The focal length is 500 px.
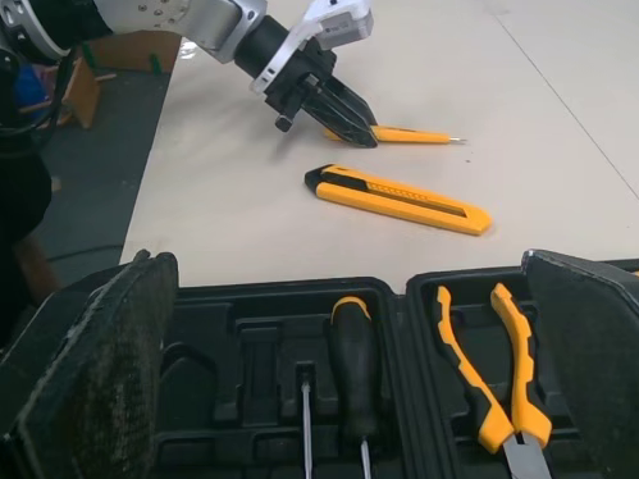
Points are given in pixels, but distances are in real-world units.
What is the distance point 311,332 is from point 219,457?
0.271 ft

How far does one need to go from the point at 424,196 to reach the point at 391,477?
0.203 m

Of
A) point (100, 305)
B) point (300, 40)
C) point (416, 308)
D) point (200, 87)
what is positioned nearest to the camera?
point (100, 305)

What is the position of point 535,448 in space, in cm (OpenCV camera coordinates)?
(10.0, 9.7, 23.6)

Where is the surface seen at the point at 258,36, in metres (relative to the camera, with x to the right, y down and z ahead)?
(-0.048, -0.155, 0.380)

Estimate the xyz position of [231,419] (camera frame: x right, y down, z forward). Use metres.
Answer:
(-0.045, 0.090, 0.256)

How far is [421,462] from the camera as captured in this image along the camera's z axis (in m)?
0.230

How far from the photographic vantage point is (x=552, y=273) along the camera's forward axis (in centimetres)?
9.1

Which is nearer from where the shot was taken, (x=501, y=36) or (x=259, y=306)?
(x=259, y=306)

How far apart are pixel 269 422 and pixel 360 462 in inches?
1.98

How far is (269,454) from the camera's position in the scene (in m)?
0.248

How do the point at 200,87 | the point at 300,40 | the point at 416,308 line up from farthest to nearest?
the point at 200,87 → the point at 300,40 → the point at 416,308

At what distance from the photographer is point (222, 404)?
0.858 feet

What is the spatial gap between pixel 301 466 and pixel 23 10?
0.332m

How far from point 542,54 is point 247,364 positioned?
1.510ft

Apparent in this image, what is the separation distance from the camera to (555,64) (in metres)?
0.516

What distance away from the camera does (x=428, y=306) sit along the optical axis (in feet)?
0.963

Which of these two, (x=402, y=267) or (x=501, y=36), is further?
(x=501, y=36)

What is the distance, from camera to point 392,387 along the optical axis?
25.7 centimetres

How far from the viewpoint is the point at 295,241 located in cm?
35.6

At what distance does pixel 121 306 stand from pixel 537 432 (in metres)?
0.227

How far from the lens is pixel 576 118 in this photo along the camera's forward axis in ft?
1.475

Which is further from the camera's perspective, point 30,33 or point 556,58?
point 556,58
